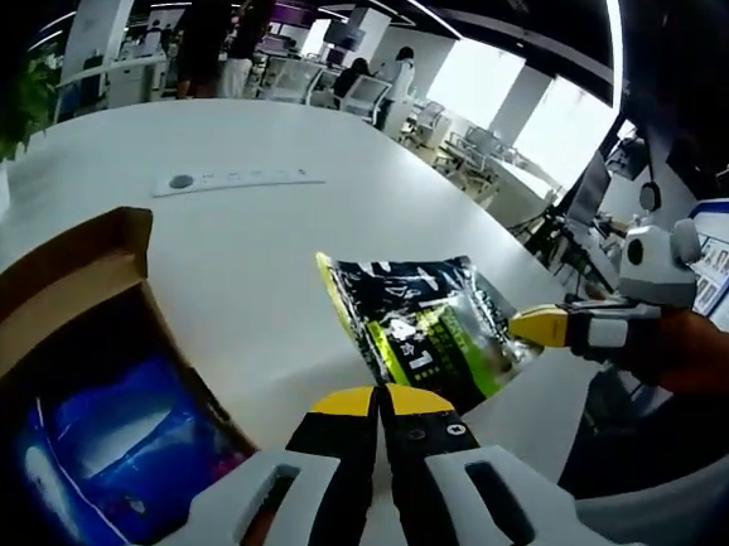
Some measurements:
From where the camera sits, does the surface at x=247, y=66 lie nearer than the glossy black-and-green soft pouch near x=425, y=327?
No
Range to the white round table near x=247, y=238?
Roughly 29.7 cm
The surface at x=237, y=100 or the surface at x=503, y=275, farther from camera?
The surface at x=237, y=100
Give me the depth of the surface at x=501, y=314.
Roughly 20.0 cm
